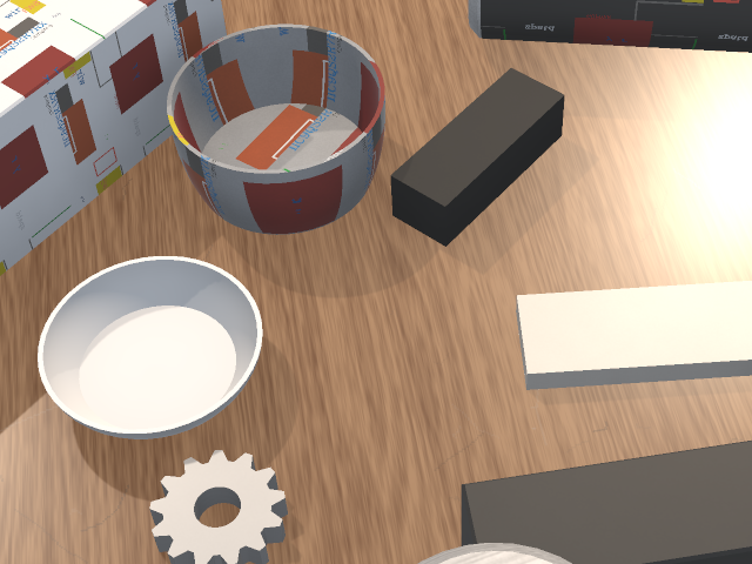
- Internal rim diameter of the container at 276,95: 7.2 cm
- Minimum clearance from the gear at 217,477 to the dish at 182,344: 0.8 cm
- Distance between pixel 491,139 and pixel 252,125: 9.4 cm
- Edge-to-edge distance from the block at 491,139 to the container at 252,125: 0.9 cm
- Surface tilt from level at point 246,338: 54°
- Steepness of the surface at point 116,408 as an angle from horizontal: 0°
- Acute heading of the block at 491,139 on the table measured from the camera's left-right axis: 50°
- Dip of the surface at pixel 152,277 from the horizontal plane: 60°
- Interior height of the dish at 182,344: 1.4 cm
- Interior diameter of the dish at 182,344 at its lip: 6.7 cm
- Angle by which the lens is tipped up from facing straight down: 40°
